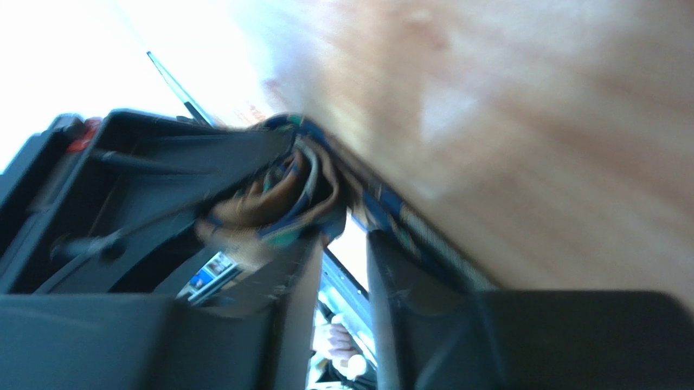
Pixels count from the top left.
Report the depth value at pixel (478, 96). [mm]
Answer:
Approximately 65 millimetres.
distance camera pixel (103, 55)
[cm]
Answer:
About 69.2 centimetres from the camera.
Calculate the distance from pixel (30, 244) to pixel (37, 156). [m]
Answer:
~0.039 metres
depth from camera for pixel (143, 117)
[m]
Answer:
I'd estimate 0.156 metres.
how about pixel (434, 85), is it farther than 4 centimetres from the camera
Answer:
Yes
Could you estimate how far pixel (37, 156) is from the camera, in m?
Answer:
Estimated at 0.137 metres.
